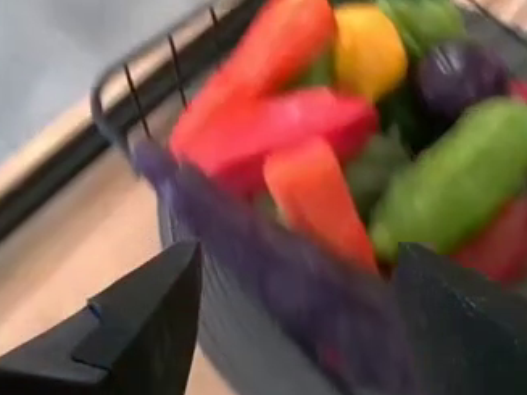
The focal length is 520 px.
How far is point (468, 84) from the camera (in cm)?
30.7
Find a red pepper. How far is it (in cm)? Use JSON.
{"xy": [290, 34], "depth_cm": 28.1}
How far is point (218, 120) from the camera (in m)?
0.28
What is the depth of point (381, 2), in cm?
36.5
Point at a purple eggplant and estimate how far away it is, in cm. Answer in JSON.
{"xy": [461, 76], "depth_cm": 30.8}
